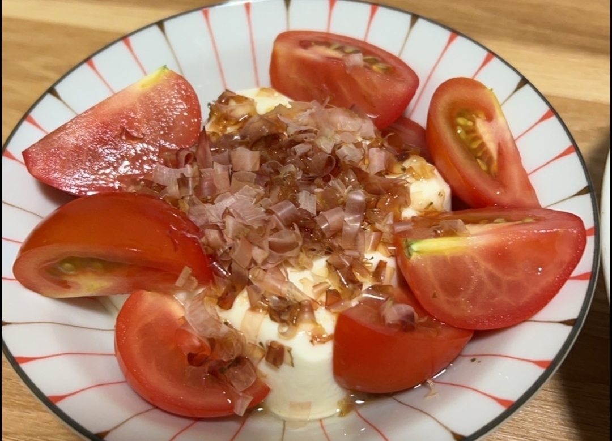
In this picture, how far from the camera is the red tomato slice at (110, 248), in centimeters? about 26 cm
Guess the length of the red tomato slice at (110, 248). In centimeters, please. about 6 cm
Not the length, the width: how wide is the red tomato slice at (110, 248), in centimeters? about 3 cm
